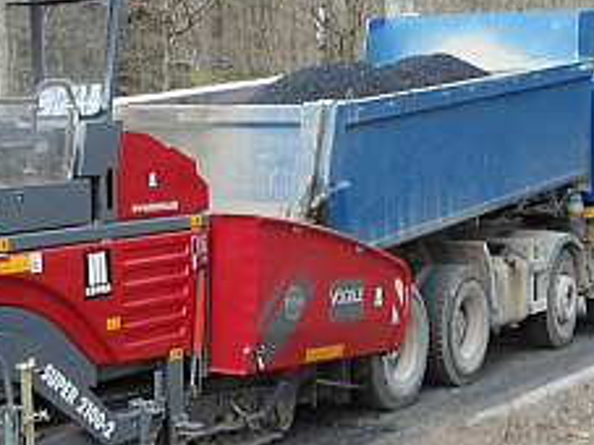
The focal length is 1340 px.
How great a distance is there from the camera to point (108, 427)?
21.9 ft

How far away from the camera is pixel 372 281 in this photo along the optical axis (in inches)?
340

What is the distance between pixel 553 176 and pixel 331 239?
421 cm

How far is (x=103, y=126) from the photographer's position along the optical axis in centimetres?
666

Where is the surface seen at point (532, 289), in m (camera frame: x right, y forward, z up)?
(1.93, 11.34, -0.56)

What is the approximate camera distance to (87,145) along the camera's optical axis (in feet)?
21.6

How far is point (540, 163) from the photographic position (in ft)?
37.5

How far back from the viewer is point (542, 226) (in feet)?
40.5

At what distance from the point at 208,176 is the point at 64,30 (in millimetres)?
1855

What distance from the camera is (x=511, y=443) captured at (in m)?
8.31

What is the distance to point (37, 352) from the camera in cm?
628

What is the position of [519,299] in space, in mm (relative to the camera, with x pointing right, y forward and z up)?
(1794, 11158, -641)

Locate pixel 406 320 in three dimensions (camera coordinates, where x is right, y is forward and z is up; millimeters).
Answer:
(729, 9129, -668)

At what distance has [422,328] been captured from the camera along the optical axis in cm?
979

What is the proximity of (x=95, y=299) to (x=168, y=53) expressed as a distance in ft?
49.6
